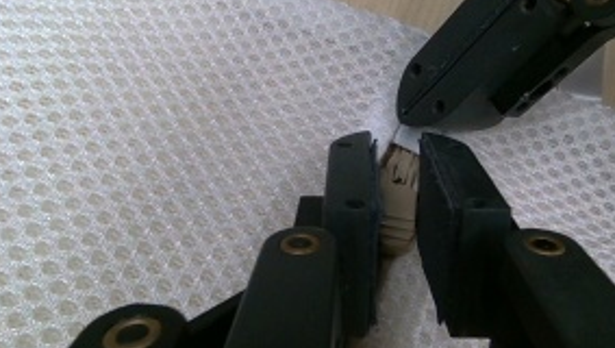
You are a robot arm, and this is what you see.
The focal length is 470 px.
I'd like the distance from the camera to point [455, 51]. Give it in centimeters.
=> 10.0
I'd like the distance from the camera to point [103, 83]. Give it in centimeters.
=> 12.2
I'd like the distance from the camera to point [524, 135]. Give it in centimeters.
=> 12.0
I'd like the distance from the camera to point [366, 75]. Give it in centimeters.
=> 13.0
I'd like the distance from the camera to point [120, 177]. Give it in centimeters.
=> 11.3
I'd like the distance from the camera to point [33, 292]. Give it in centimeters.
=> 10.3
